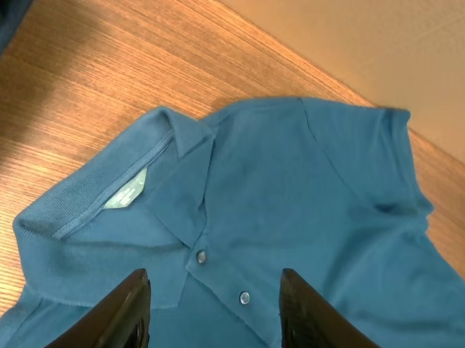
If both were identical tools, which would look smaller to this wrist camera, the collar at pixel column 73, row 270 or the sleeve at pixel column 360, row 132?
The sleeve
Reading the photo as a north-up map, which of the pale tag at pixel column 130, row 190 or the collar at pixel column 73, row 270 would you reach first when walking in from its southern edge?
The collar
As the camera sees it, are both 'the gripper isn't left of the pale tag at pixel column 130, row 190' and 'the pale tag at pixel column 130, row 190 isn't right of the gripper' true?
Yes
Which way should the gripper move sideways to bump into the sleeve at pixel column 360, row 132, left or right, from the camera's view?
Right
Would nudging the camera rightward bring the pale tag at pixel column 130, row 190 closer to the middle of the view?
No
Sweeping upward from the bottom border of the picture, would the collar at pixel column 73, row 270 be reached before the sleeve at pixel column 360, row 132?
Yes
